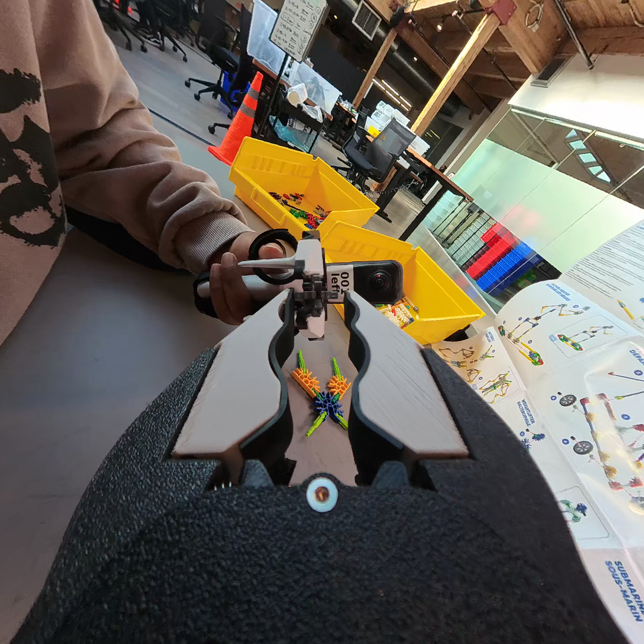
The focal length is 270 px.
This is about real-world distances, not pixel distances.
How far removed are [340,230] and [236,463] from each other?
0.432 meters

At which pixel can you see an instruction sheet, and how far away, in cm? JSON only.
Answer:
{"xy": [557, 383], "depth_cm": 36.2}

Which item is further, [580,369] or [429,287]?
[429,287]

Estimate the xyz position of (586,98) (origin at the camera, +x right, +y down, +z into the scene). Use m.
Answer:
(3.729, -3.152, 3.810)

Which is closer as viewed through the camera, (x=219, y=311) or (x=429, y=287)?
(x=219, y=311)

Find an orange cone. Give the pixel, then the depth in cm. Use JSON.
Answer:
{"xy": [240, 121], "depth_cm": 224.2}

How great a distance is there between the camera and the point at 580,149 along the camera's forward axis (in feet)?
12.323

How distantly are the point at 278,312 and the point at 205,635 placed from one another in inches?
3.58

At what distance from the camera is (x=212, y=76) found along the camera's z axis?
4100mm

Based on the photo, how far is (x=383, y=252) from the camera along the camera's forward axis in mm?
558

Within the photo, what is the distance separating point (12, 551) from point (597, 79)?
6.400 meters

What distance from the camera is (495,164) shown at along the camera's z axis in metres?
4.862

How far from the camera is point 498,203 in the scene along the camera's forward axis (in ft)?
15.149

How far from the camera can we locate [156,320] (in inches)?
10.42

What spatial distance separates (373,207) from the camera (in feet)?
2.224

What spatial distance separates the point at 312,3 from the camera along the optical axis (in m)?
1.587

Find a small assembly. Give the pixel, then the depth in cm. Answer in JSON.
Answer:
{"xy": [325, 400], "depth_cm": 30.1}

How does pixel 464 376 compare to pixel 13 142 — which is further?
pixel 464 376

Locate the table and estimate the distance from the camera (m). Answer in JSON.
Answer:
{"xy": [87, 348], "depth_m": 0.216}

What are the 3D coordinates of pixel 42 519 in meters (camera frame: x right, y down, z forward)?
(-0.153, 0.108, 0.148)

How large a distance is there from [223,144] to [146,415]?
281.7cm
